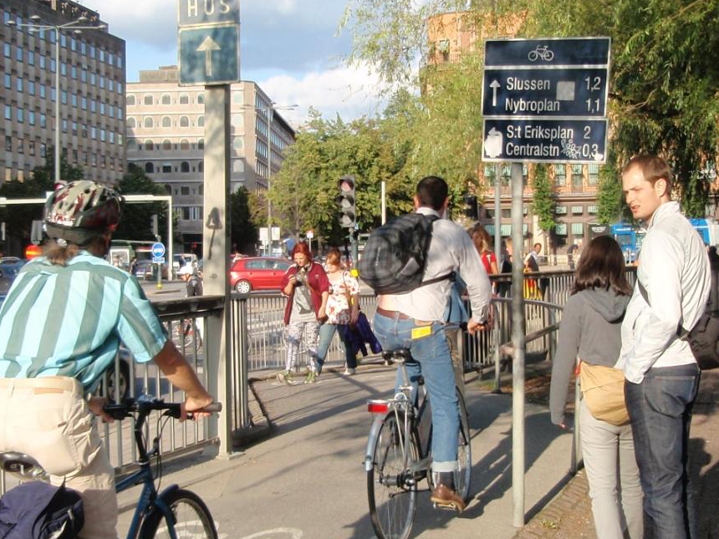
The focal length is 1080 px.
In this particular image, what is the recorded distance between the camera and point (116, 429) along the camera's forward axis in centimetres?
704

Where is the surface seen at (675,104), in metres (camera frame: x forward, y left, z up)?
(15.16, -4.42, 2.30)

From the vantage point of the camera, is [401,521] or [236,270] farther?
[236,270]

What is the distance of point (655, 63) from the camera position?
1426cm

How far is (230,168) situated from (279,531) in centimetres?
344

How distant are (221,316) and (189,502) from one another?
4.22 meters

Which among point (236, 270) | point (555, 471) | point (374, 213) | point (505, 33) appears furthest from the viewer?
point (374, 213)

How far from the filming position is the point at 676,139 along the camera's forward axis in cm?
2083

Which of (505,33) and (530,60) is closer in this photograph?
(530,60)

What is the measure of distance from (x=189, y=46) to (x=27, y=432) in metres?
5.51

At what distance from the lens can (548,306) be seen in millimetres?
11954

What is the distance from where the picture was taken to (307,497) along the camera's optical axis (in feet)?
23.9

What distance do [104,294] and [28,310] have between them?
23 cm

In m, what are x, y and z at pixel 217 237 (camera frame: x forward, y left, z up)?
(8.43, 1.10, 0.25)

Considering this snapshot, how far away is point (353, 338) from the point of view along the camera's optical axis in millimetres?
15435

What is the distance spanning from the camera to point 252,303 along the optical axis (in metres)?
15.5

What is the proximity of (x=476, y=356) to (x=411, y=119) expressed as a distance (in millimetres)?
10595

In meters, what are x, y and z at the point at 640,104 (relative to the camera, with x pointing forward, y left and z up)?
(17.92, -4.64, 2.72)

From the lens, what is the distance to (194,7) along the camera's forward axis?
823 cm

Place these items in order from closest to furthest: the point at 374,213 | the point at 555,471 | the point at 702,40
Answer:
the point at 555,471
the point at 702,40
the point at 374,213

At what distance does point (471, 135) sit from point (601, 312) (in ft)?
49.1

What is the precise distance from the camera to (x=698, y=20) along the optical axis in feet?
40.7

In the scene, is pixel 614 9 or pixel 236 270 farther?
pixel 236 270
